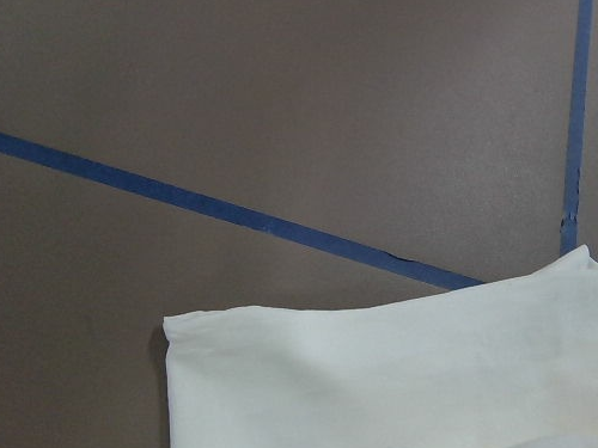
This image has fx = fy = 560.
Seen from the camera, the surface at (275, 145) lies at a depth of 307mm.
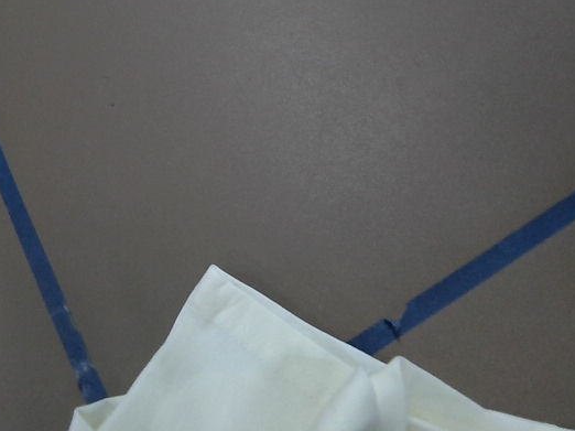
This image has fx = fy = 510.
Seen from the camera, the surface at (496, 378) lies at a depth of 203mm.
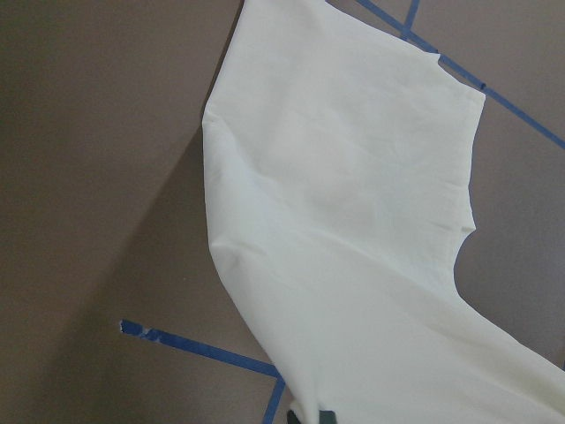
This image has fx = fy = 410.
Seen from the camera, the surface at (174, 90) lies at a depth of 367mm.
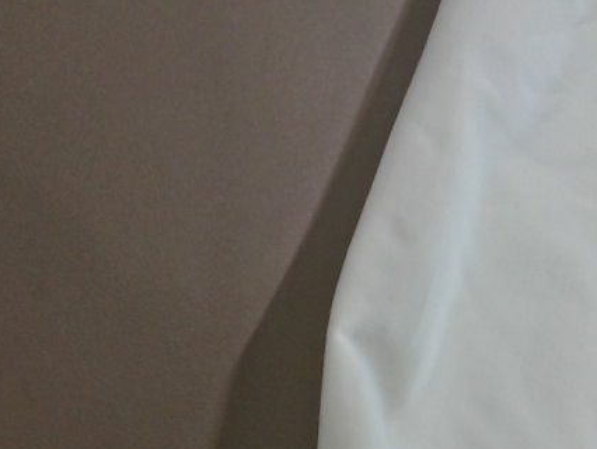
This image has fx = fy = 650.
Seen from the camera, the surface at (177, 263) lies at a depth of 160mm.
